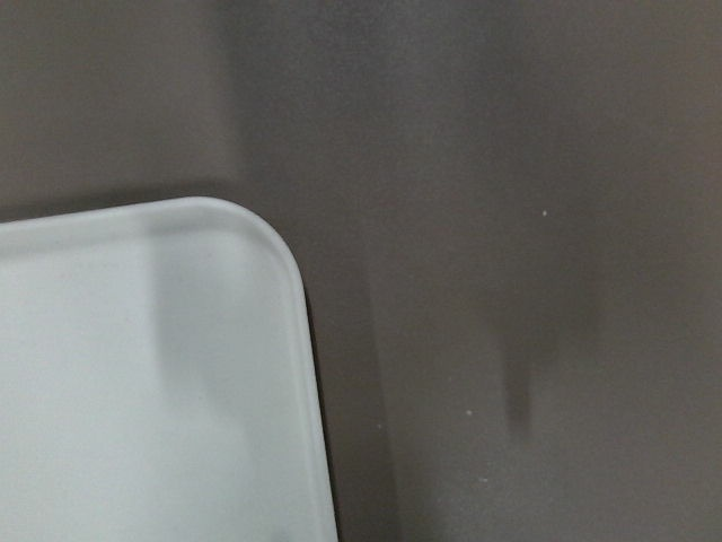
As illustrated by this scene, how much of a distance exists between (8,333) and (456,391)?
167mm

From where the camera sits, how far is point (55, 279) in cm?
19.1

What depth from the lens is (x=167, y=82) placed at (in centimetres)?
18.5

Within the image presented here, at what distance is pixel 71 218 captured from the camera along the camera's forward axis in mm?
187

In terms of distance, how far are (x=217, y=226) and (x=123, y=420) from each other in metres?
0.08

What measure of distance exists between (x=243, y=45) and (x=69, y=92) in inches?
2.57

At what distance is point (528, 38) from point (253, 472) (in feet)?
0.60

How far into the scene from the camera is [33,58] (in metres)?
0.19

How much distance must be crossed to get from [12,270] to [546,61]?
205 millimetres

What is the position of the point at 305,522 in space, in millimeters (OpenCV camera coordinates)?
(-21, 94, 195)

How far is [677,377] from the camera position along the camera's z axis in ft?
0.61

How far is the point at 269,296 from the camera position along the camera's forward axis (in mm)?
188

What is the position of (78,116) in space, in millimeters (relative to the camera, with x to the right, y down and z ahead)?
(-102, -55, 187)

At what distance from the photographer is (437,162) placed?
7.21 inches

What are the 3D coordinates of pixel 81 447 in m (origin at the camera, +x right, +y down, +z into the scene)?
(-0.106, 0.067, 0.196)

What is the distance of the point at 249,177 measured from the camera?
18.7 cm

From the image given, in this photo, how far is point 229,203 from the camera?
7.28 inches

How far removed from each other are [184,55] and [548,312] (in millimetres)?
158
